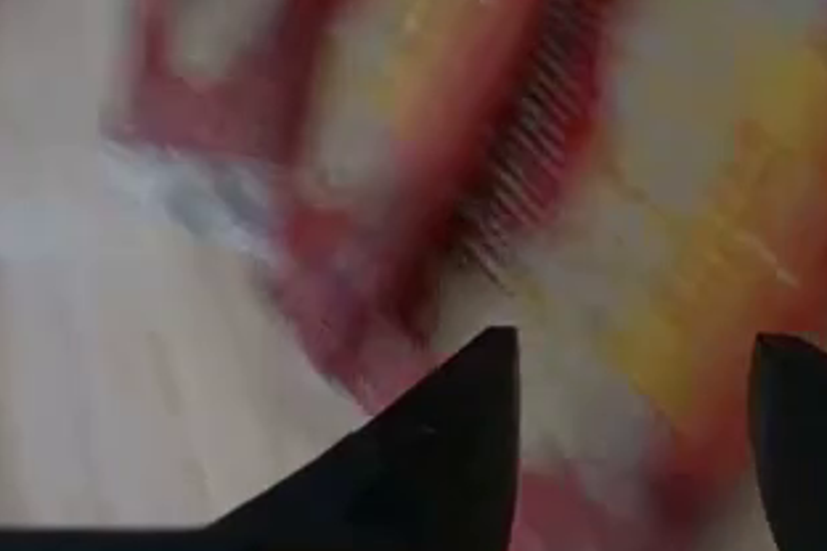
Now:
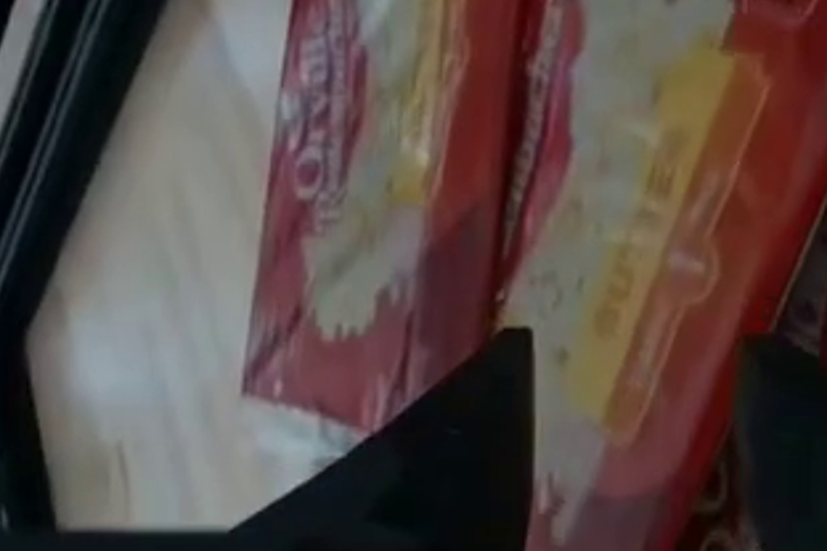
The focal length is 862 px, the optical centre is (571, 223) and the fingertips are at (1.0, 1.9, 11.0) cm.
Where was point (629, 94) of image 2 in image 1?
out of view
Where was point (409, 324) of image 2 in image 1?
[259, 65]
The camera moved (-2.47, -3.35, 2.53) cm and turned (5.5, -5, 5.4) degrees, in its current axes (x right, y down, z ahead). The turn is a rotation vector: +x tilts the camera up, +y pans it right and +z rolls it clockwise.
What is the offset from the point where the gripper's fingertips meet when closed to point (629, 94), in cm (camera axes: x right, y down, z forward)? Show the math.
Same point in image 1: out of view, so can't triangulate
Depth by eye ≈ 15.0 cm
Right of the camera = (x − centre x) × depth ÷ focal length = (629 − 571) × 15.0 ÷ 862 = 1.0 cm
Down from the camera = (y − centre y) × depth ÷ focal length = (94 − 223) × 15.0 ÷ 862 = -2.2 cm
Offset = (right, down, depth) − fingertips = (1.0, -2.2, 15.0) − (1.0, 1.9, 11.0) = (0.0, -4.1, 4.0) cm
Would closing now pinch that exact spot? no
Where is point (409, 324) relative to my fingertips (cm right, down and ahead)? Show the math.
Same point in image 1: (259, 65)
Lens distortion: small
Without the rotation = (259, 65) rotated by (-5.5, 5, -5.4) degrees = (336, 178)
Parallax in y = 178 − 324 = -146 px
Pixels from centre = 178 − 223 = -45 px
Depth = (focal length × move down − pixels from centre × move ahead) ÷ parallax = (862 × (-3.35) − (-45) × 2.53) ÷ (-146) = (-2887.7 − (-113.85)) ÷ (-146) = -2773.85 ÷ (-146) = 19.0 cm
Right of the camera = (x − centre x) × depth ÷ focal length = (409 − 571) × 19.0 ÷ 862 = -3.6 cm
Down from the camera = (y − centre y) × depth ÷ focal length = (324 − 223) × 19.0 ÷ 862 = 2.2 cm
Offset = (right, down, depth) − fingertips = (-3.6, 2.2, 19.0) − (1.0, 1.9, 11.0) = (-4.6, 0.3, 8.0) cm
Would closing now pinch that exact spot? no
